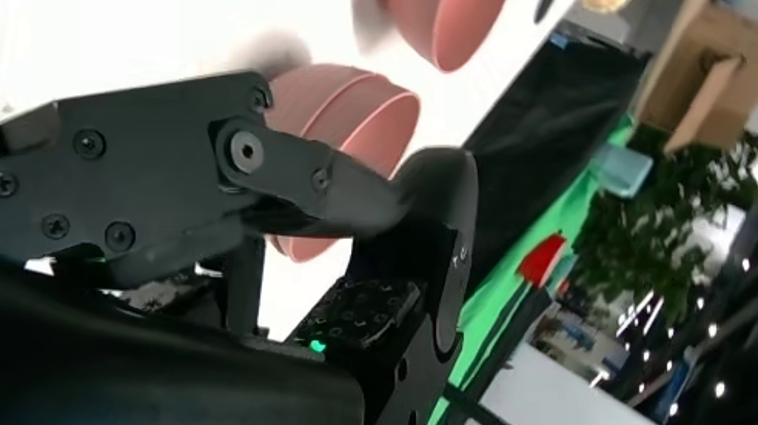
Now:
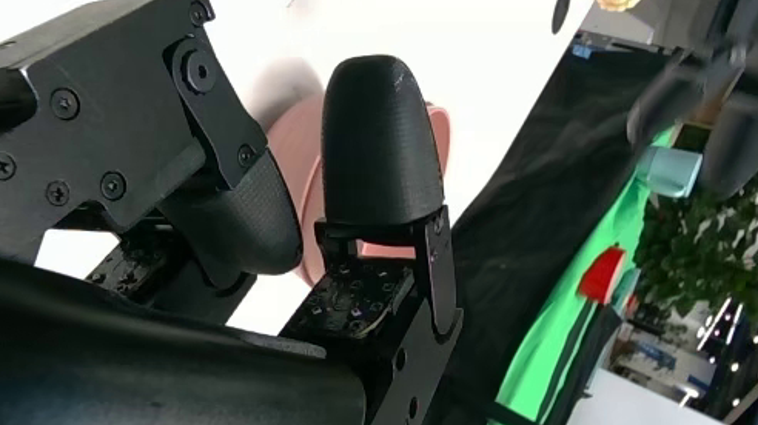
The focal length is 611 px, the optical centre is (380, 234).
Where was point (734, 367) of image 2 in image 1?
[646, 355]
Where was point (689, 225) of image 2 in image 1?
[628, 218]
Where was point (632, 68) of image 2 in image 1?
[602, 67]
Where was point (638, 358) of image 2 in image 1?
[560, 335]
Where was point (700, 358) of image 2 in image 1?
[617, 343]
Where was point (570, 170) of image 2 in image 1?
[529, 155]
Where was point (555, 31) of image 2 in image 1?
[536, 21]
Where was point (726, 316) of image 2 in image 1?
[647, 308]
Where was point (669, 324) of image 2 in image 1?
[594, 307]
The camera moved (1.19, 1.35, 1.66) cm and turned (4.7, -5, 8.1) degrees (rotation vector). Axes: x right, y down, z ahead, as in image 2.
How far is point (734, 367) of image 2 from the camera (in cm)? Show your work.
Match in image 1: (646, 355)
Lens distortion: small
Without the rotation = (646, 355) rotated by (-4.7, 5, -8.1) degrees = (737, 369)
Shift in x = 737 − 734 = 3 px, too small to triangulate
Depth by eye ≈ 448.3 cm
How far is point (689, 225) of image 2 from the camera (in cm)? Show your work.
Match in image 1: (628, 218)
Lens distortion: small
Without the rotation = (628, 218) rotated by (-4.7, 5, -8.1) degrees = (691, 228)
Shift in y = 228 − 225 = 3 px, too small to triangulate
Depth by eye ≈ 304.3 cm
